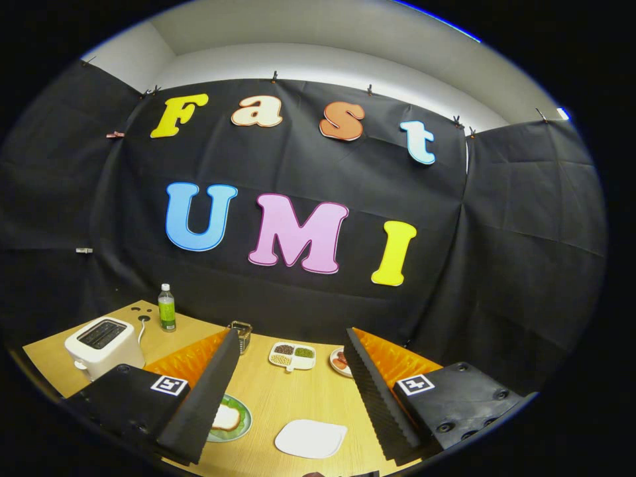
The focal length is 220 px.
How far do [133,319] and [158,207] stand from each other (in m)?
0.565

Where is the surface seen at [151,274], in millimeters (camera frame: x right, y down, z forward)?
(-751, 182, 763)

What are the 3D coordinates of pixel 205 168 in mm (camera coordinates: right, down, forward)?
(-463, -343, 778)

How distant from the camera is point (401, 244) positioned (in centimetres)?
86.7

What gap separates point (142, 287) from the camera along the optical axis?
0.758 meters

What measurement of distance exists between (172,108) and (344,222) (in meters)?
1.114

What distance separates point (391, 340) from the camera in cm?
87.5

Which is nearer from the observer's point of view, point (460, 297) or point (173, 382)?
point (173, 382)

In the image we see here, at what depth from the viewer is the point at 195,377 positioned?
0.069m

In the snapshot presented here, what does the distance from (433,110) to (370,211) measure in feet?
2.852

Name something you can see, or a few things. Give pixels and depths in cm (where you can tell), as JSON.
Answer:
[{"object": "white flat tray", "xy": [311, 437]}, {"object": "green-rimmed plate", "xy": [248, 419]}, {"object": "white divided dish", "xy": [291, 356], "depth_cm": 60.9}, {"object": "white toaster", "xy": [104, 344]}, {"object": "small plate", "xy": [338, 362], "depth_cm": 60.2}, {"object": "small wire basket", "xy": [243, 334]}]

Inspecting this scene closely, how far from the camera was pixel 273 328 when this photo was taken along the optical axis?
2.675ft

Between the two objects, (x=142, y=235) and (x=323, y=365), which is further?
(x=142, y=235)

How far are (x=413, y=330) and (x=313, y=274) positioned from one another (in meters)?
0.598

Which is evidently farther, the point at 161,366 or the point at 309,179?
the point at 309,179

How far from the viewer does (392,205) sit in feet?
2.814

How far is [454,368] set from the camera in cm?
6.6

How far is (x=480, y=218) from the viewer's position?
0.813 meters
